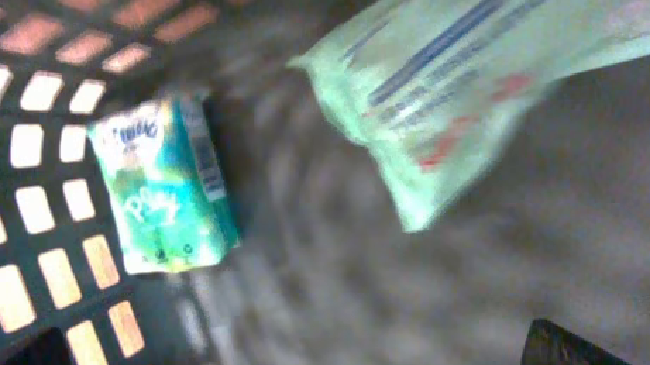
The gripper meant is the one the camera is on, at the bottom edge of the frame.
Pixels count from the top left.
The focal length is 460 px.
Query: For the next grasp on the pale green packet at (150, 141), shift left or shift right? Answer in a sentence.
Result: To grasp the pale green packet at (150, 141), the jaws have to slide left.
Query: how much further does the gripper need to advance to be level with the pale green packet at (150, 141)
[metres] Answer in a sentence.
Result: The approach depth from the fingertips to the pale green packet at (150, 141) is about 0.112m.
